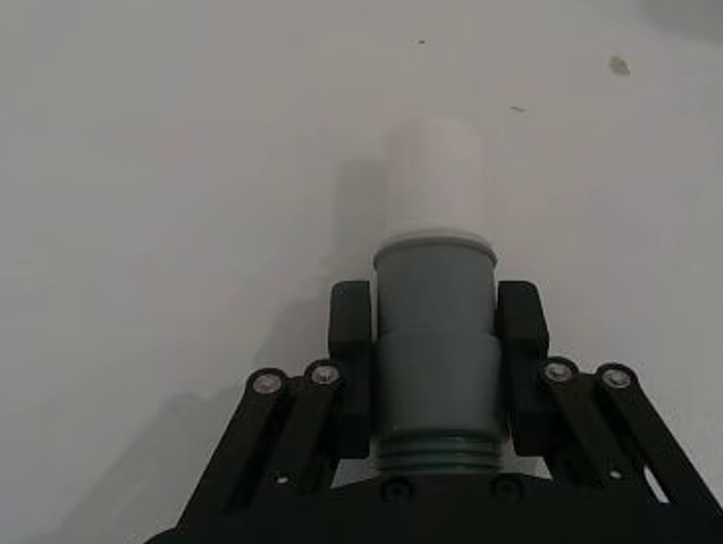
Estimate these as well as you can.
- At what distance from the camera does the short hose @ x=429, y=275 appear, in inches? Roughly is fine.
- About 6 inches
- How far does the camera sit from the point at x=317, y=388, in inches? Roughly is fine.
- About 6 inches
- Calculate the distance from the point at x=287, y=20 to the short hose @ x=429, y=275. I need it in inches. Roughly is fine.
- About 3 inches
- The point at x=56, y=159 — depth, in inches? Roughly is fine.
- About 7 inches
- i need the depth for the point at x=18, y=165
I need it in inches. Roughly is fine.
- About 7 inches
- The point at x=287, y=20: how much farther than the point at x=394, y=497, in inches? Roughly is fine.
- About 4 inches
- Roughly how far is the point at x=394, y=497 from the point at x=700, y=252 in the actual scene, in inches? Roughly is fine.
- About 5 inches
